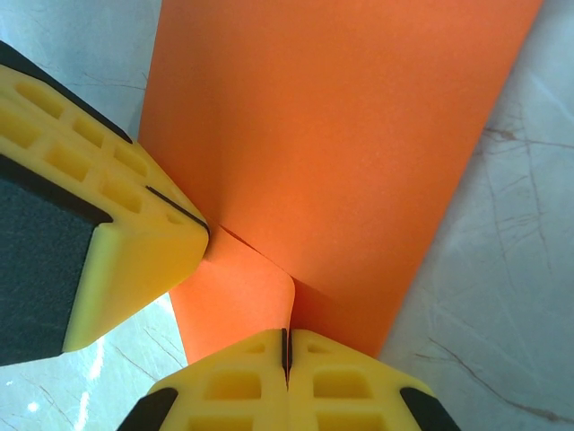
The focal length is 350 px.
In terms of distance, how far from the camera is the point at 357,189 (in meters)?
0.079

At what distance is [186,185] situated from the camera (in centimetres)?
10.6

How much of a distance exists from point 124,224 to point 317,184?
1.71 inches

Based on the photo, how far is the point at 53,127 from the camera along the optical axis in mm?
76

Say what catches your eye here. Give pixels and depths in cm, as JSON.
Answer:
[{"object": "paper", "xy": [341, 135], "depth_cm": 8.0}]

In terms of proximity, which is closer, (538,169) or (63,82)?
(538,169)

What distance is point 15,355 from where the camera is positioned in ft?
0.237

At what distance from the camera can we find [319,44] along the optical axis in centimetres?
7.9

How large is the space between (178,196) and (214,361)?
48mm

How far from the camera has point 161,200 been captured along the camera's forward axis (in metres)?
0.090

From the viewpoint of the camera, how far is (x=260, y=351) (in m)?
0.079

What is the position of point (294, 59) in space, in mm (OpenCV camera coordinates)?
(3, -37, 83)

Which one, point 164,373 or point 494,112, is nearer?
point 494,112

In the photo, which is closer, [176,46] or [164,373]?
[176,46]

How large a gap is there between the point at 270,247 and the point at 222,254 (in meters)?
0.017

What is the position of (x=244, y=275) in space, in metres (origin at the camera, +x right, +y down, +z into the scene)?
(-0.011, 0.016, 0.099)

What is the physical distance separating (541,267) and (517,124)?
0.087 ft

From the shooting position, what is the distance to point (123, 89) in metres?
0.116
